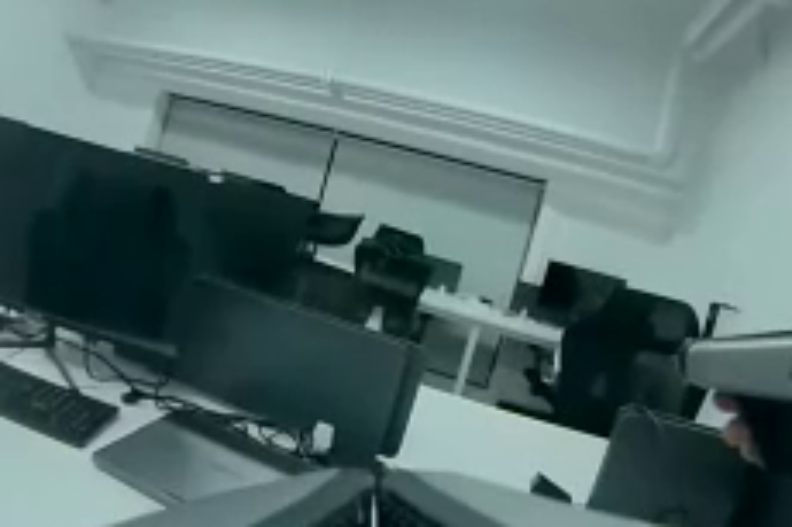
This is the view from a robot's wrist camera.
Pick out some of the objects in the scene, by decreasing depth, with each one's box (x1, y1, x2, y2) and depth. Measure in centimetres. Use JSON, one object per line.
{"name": "black computer monitor", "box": [534, 262, 623, 327], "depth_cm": 348.1}
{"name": "black office chair", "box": [355, 227, 434, 341], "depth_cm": 319.1}
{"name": "black office chair", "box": [303, 210, 365, 255], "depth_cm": 194.9}
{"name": "black office chair", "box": [499, 289, 699, 437], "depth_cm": 158.2}
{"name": "black computer monitor", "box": [176, 279, 424, 468], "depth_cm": 99.9}
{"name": "silver laptop", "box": [93, 417, 313, 506], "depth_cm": 74.6}

